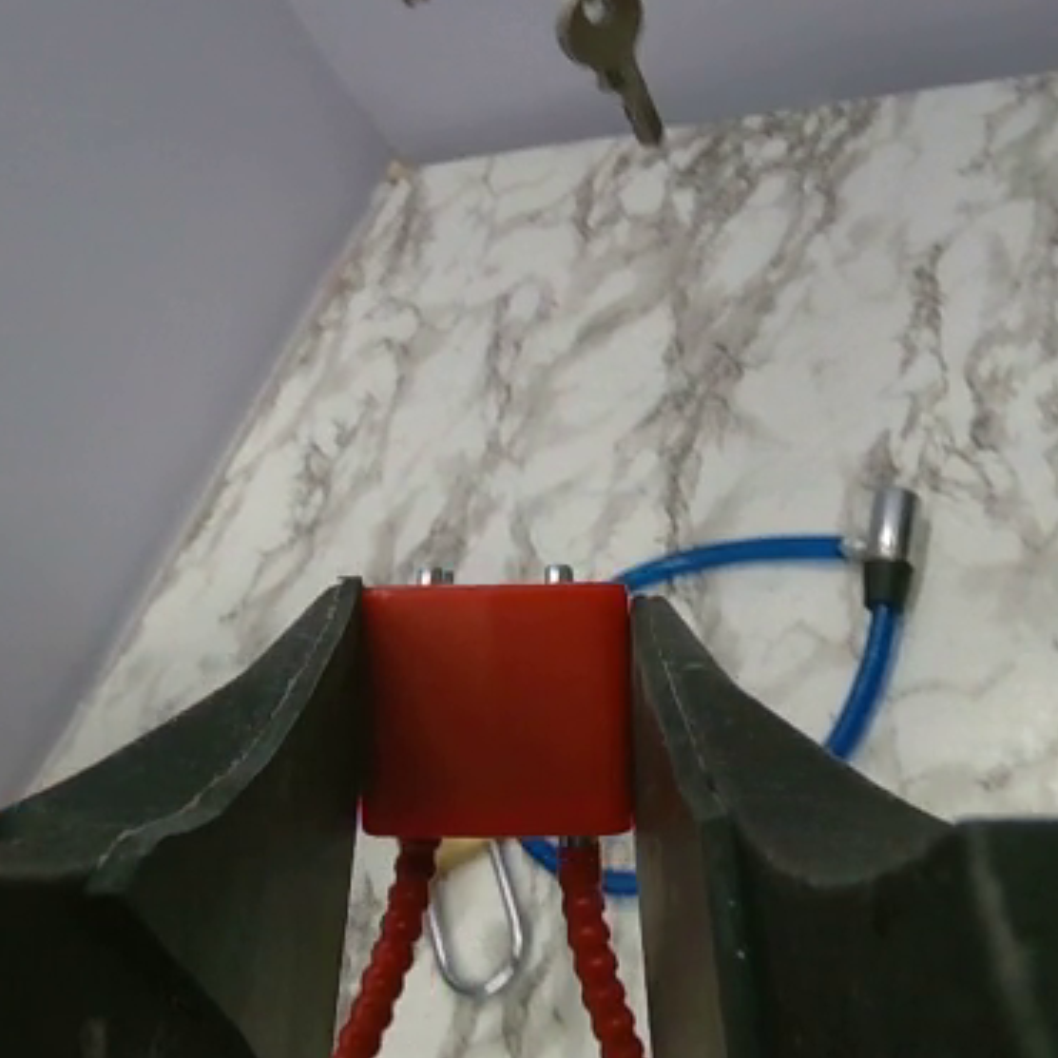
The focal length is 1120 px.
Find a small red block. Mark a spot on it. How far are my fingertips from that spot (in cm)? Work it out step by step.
Where the fingertips would meet: pixel (504, 625), depth ≈ 14.9 cm
Small red block: pixel (503, 740), depth ≈ 13.0 cm
Ahead = object depth - fingertip depth = 13.0 - 14.9 = -1.9 cm
Right of the fingertips ≈ 0.1 cm
Down from the fingertips ≈ 1.1 cm
Straight-line distance = √(ahead² + right² + down²) = √((-1.9)² + 0.1² + 1.1²) = 2.2 cm
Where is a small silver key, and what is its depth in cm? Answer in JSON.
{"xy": [597, 27], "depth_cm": 18.5}
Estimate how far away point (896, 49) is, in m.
0.783
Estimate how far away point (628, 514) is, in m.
0.653
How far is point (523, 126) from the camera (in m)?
0.959
